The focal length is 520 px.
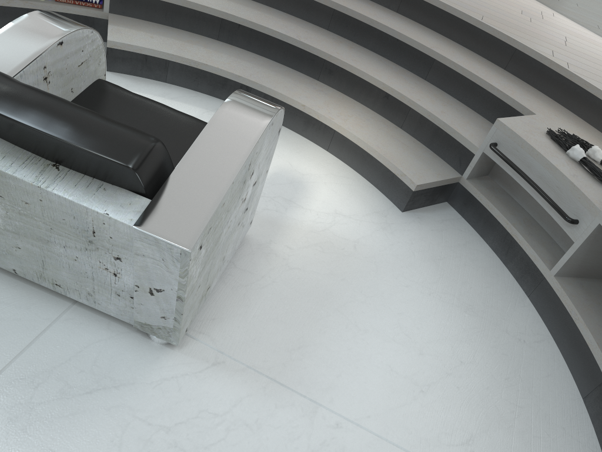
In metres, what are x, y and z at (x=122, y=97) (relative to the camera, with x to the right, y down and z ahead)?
(-0.62, -0.39, 1.80)

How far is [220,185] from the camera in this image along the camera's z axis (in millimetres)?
1342

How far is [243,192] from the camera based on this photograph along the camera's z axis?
5.20ft

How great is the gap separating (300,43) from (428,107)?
32.0 inches

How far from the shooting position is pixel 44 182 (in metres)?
1.25

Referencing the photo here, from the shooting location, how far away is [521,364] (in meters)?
2.01

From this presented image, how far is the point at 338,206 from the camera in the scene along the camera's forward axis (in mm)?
2441

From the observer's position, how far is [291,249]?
2123 millimetres

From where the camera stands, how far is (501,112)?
280 cm

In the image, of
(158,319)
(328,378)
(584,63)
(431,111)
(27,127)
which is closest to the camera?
(27,127)

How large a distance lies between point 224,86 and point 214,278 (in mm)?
1425

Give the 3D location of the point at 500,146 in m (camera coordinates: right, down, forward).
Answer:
(0.94, -0.30, 2.46)

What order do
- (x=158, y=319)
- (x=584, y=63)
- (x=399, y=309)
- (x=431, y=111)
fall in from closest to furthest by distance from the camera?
(x=158, y=319), (x=399, y=309), (x=431, y=111), (x=584, y=63)

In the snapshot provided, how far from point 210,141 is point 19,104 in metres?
0.46

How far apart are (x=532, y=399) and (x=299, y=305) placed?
91 centimetres

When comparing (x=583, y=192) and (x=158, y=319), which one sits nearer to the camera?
(x=158, y=319)

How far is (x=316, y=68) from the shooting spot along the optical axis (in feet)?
9.83

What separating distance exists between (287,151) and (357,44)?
3.16 ft

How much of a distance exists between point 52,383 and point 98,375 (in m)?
0.12

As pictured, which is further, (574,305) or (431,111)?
(431,111)

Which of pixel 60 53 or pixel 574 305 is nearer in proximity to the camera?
pixel 60 53

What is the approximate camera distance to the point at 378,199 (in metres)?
2.59

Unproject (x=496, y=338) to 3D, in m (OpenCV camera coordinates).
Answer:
(0.78, 0.51, 2.08)
